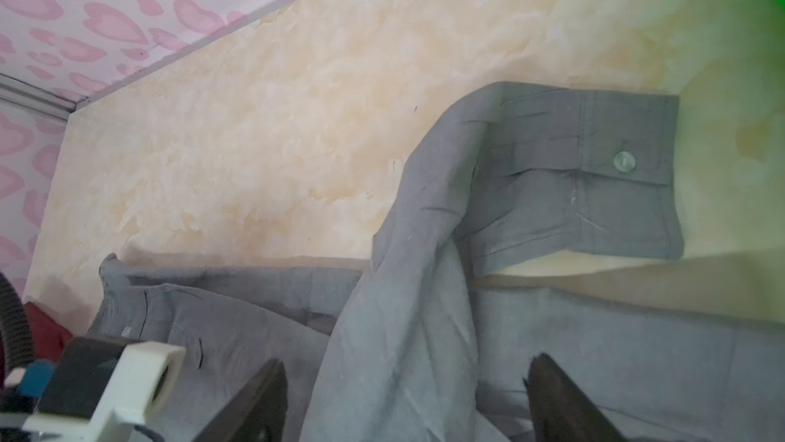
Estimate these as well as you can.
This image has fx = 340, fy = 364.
(1) In the frame, is the pale button at (623,160) right or left of the jaws?
Options: right | left
Solution: right
(2) Is it true that advancing the gripper 30 centimeters would make its fingertips undershoot the pale button at (623,160)?
Options: No | Yes
Solution: No
